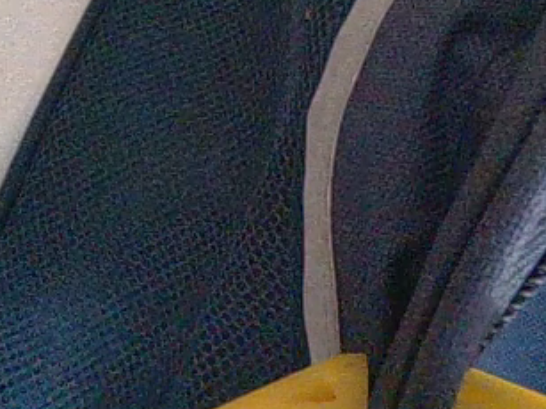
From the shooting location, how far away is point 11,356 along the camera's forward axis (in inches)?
6.29

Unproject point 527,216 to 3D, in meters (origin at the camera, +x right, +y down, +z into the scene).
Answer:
(0.022, 0.001, 0.058)

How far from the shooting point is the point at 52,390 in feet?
0.519

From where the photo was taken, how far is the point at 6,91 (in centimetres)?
17.8

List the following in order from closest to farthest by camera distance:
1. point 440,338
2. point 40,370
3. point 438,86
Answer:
point 440,338
point 438,86
point 40,370

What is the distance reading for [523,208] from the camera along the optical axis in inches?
2.30

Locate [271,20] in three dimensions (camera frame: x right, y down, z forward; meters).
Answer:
(0.000, -0.043, 0.163)

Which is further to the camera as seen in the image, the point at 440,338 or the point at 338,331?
the point at 338,331

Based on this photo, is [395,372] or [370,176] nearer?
[395,372]

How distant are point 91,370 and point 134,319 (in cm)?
1.4

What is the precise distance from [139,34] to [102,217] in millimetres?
44

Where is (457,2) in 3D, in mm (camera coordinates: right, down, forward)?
(26, -29, 97)

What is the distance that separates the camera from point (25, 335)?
0.160 metres

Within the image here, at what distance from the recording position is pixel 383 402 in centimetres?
6.9

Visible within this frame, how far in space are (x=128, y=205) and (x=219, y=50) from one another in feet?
0.135

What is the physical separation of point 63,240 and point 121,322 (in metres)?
0.023

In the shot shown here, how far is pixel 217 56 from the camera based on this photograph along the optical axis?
0.166 meters

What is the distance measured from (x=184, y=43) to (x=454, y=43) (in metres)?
0.088

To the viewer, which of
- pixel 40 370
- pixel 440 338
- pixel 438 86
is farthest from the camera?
pixel 40 370

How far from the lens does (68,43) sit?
0.177 m

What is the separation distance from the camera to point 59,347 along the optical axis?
159 millimetres
